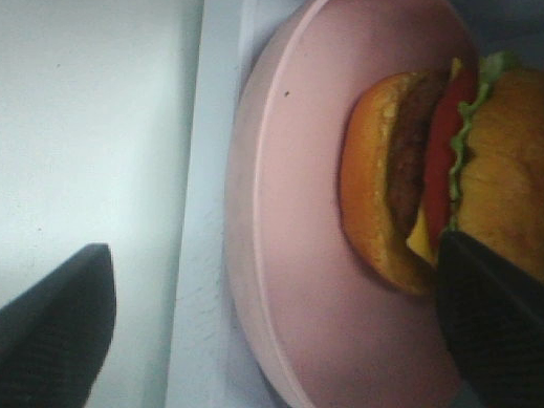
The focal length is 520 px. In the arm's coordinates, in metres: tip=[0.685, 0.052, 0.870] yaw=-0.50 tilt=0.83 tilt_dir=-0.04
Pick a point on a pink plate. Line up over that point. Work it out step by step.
Pink plate: pixel (302, 167)
Going straight down, the gripper lands at: (50, 209)
Gap right in the picture ≈ 0.090 m
Gap up in the picture ≈ 0.014 m
Picture right, in the arm's axes = (cos(yaw), sin(yaw)) = (cos(-0.50), sin(-0.50)) = (0.878, -0.479)
Picture up, in the arm's axes = (-sin(yaw), cos(yaw)) = (0.479, 0.878)
Move = gap right × picture right + gap up × picture up = 0.090 × (0.878, -0.479) + 0.014 × (0.479, 0.878) = (0.086, -0.031) m
Goal = tip + move = (0.685, 0.052) + (0.086, -0.031) = (0.771, 0.021) m
Distance to move = √(0.086² + (-0.031)²) = 0.091 m
Lined up already (within 0.02 m)? 0.091 ≥ 0.02, so no
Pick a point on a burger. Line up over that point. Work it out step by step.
Burger: pixel (459, 188)
Going straight down, the gripper lands at: (50, 209)
Gap right in the picture ≈ 0.112 m
Gap up in the picture ≈ 0.009 m
Picture right, in the arm's axes = (cos(yaw), sin(yaw)) = (cos(-0.50), sin(-0.50)) = (0.878, -0.479)
Picture up, in the arm's axes = (-sin(yaw), cos(yaw)) = (0.479, 0.878)
Move = gap right × picture right + gap up × picture up = 0.112 × (0.878, -0.479) + 0.009 × (0.479, 0.878) = (0.103, -0.046) m
Goal = tip + move = (0.685, 0.052) + (0.103, -0.046) = (0.788, 0.006) m
Distance to move = √(0.103² + (-0.046)²) = 0.113 m
Lined up already (within 0.02 m)? 0.113 ≥ 0.02, so no
